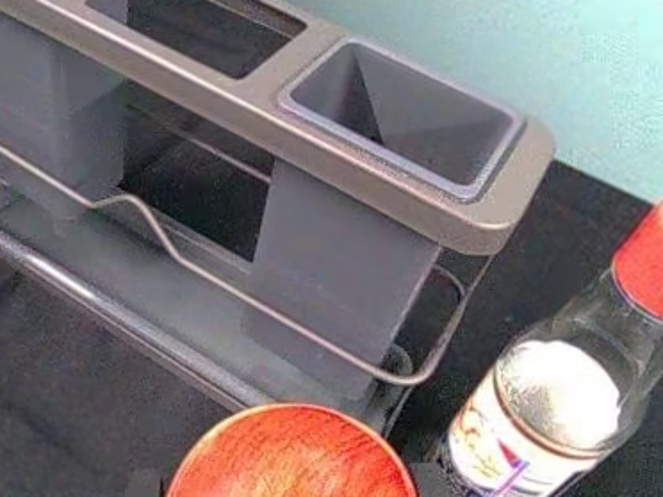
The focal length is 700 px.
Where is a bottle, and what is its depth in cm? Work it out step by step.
Position in the image: (562, 398)
Endpoints: (556, 315), (645, 410)
Apparent size = sqrt((645 - 556)^2 + (410 - 315)^2) = 130 px
Actual size ≈ 4.1 cm
Distance from the camera = focal length * actual size / apparent size = 700 * 4.1 / 130 = 22.1 cm
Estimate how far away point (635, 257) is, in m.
0.188
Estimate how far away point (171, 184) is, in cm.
40.3
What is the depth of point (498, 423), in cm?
24.3
